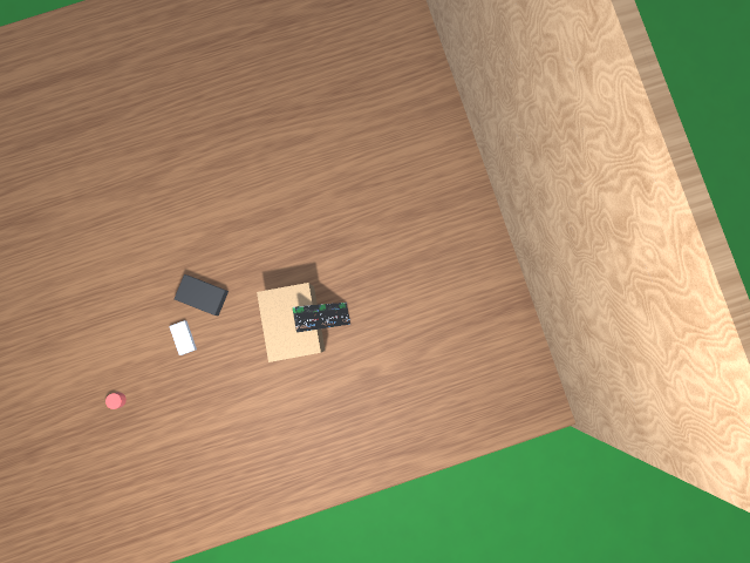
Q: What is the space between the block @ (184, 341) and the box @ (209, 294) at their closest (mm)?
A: 29 millimetres
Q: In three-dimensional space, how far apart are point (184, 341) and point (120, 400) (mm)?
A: 150 millimetres
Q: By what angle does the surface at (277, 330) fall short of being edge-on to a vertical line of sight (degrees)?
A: 90 deg
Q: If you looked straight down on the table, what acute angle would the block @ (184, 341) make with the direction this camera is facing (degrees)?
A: 23 deg
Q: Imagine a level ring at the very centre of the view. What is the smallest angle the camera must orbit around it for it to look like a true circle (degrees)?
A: 5 deg
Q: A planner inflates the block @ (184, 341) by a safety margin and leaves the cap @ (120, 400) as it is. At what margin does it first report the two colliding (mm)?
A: 124 millimetres
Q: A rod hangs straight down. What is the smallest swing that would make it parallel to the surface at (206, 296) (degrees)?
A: 90 deg
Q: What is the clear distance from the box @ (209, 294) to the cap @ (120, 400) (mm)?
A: 194 millimetres
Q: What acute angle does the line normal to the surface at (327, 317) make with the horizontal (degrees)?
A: 28 deg
